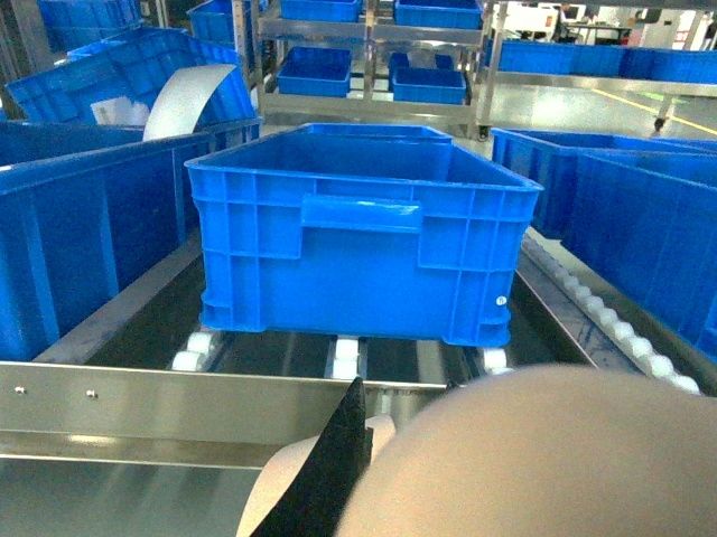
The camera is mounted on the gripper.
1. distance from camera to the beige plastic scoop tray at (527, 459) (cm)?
6.1 cm
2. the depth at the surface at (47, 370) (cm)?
34.8 cm
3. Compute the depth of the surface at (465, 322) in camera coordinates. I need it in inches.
17.1 in
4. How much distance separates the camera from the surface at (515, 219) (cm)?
39.2 cm
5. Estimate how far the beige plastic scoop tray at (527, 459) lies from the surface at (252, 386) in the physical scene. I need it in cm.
31.9 cm
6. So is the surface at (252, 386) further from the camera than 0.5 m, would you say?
no
